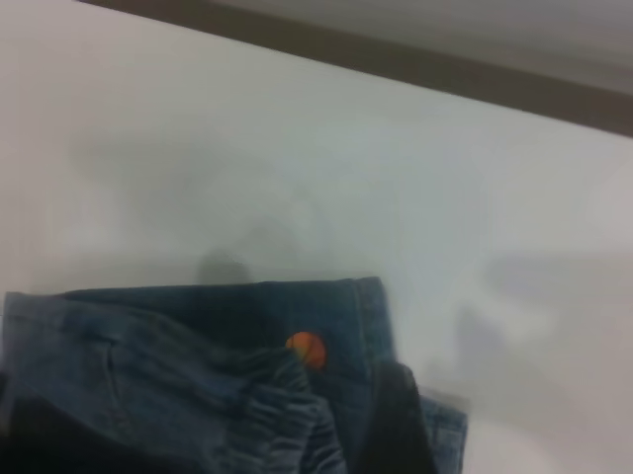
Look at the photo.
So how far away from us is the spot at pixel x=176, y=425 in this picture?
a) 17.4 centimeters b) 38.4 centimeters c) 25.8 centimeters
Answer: b) 38.4 centimeters
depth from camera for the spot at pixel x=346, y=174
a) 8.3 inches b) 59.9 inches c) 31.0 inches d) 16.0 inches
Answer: d) 16.0 inches
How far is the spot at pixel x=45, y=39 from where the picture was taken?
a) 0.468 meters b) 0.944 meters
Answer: a) 0.468 meters
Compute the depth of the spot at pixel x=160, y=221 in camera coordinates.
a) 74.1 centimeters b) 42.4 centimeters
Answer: b) 42.4 centimeters
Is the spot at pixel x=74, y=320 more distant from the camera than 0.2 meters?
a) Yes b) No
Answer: a) Yes
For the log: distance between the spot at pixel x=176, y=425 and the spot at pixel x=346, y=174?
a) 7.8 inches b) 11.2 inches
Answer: a) 7.8 inches
